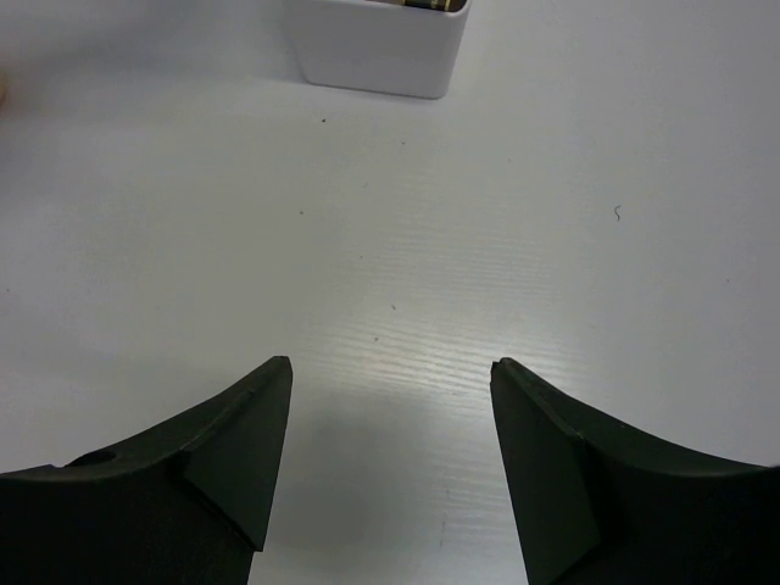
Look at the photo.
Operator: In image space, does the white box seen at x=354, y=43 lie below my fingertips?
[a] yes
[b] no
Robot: b
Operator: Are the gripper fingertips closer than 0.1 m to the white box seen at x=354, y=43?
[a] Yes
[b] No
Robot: b
